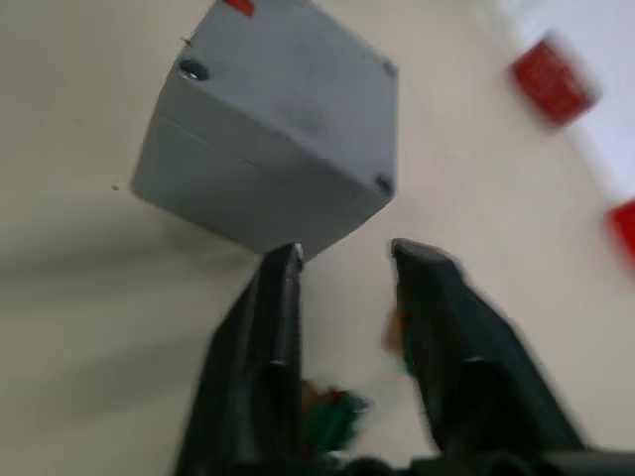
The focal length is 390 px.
**Question:** Looking at this photo, what's the depth of the spot at pixel [191, 264]?
**Answer:** 0.129 m

**Question:** What's the distance between the spot at pixel [345, 120] and the spot at pixel [260, 18]?
**Answer:** 0.042 m

**Question:** i need the depth for the spot at pixel [345, 120]
**Answer:** 0.117 m

**Question:** Give me the depth of the spot at pixel [245, 207].
**Answer:** 0.125 m

**Question:** How much distance separates the camera from the spot at pixel [265, 238]?
**Answer:** 0.138 m

**Question:** If I'm looking through this camera, how far away is the spot at pixel [360, 156]?
**Answer:** 0.114 m

